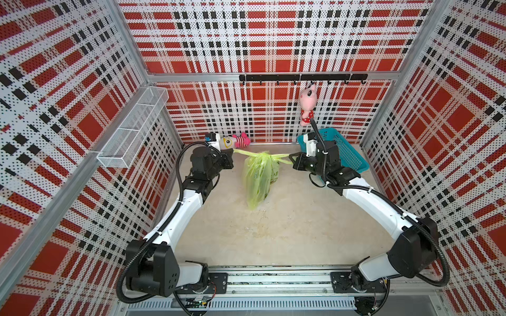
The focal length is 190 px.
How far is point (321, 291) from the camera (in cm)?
74.0
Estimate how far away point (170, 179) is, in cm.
112.8
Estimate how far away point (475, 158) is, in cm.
61.1
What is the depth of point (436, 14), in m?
0.723
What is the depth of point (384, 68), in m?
0.903
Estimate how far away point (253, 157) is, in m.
0.817
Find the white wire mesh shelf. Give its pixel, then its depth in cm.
(120, 152), 69.5 cm
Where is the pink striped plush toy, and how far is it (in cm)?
(242, 142), 116.6 cm
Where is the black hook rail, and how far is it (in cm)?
(346, 78), 90.5 cm
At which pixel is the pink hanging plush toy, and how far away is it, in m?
(307, 97), 0.929 m
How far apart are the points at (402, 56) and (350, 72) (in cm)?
22.4
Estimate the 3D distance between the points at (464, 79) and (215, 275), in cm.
112.5
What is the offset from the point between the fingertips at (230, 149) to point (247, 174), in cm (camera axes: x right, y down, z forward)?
6.5, 10.7, 3.1
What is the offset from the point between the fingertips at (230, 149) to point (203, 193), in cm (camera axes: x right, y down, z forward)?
-4.7, 15.1, -21.9
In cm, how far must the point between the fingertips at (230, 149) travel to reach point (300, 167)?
29.9
